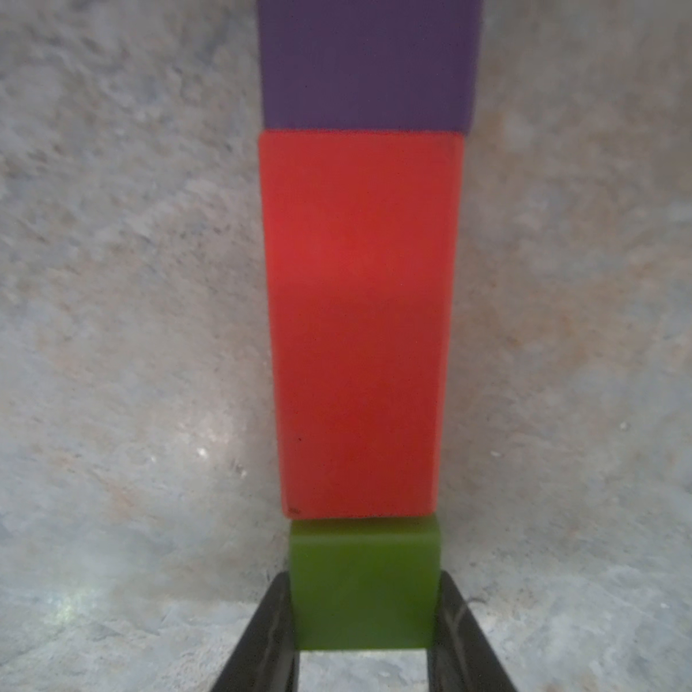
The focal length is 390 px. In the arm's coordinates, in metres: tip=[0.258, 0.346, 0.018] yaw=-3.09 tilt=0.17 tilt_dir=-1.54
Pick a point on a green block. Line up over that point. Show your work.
Green block: pixel (363, 565)
Going straight down, the gripper lands at: (364, 584)
Offset right in the picture ≈ 0.000 m
Offset up in the picture ≈ 0.018 m
Picture right, in the arm's axes = (cos(yaw), sin(yaw)) = (cos(-3.09), sin(-3.09)) = (-0.999, -0.052)
Picture up, in the arm's axes = (-sin(yaw), cos(yaw)) = (0.052, -0.999)
Move = offset right * picture right + offset up * picture up = 0.000 * (-0.999, -0.052) + 0.018 * (0.052, -0.999) = (0.001, -0.018) m
New position = tip + move = (0.258, 0.346) + (0.001, -0.018) = (0.259, 0.328) m
Distance to move = sqrt(0.001^2 + (-0.018)^2) = 0.018 m
Already lined up (within 0.02 m)? 0.018 < 0.02, so yes
